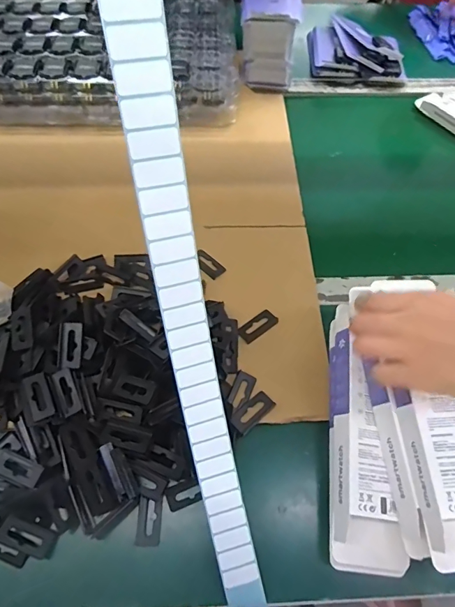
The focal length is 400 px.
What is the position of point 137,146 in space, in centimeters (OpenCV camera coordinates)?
(-5.3, -9.3, 23.7)

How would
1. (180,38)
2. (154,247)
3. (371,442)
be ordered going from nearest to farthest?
(154,247), (371,442), (180,38)

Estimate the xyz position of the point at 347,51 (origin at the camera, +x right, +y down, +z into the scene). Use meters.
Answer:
(0.221, -0.467, 0.736)

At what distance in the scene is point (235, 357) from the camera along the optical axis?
449mm

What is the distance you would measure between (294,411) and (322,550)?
0.422ft

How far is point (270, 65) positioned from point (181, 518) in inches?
28.00

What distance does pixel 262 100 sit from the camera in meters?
0.683

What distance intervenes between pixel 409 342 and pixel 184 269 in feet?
0.558

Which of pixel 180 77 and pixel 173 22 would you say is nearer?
pixel 180 77

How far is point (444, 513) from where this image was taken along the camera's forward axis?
297 mm

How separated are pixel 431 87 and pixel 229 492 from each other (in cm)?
79.6

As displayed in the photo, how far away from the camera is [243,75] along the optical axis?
2.261ft

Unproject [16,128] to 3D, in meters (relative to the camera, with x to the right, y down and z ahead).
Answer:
(-0.351, -0.292, 0.662)

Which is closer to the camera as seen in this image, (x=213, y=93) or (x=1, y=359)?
(x=1, y=359)

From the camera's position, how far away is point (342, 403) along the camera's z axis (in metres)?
0.386

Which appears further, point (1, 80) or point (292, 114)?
point (292, 114)

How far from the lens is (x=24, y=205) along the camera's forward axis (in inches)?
23.09

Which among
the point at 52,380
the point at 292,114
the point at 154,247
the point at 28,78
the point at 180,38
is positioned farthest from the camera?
the point at 292,114

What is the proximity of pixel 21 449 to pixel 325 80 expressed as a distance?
77.2cm

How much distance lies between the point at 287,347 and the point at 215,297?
0.347ft

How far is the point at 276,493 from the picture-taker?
1.321 feet

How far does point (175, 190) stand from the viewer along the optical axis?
0.832 feet

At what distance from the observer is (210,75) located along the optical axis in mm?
639
